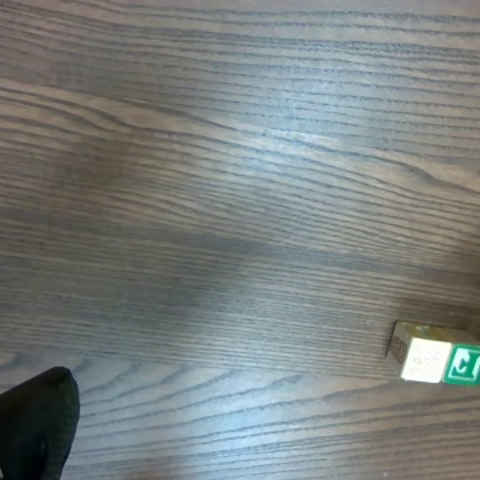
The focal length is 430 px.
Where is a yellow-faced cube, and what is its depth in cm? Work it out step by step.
Pixel: (436, 354)
Edge pixels: (434, 382), (441, 326)
Size in the image = sqrt((441 - 434)^2 + (382 - 326)^2) = 56 px
True size: about 4.0 cm
Depth = focal length * true size / size in the image = 430 * 4.0 / 56 = 30.7 cm
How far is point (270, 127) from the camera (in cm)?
26.6
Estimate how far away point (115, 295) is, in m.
0.27
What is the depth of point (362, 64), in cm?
26.9
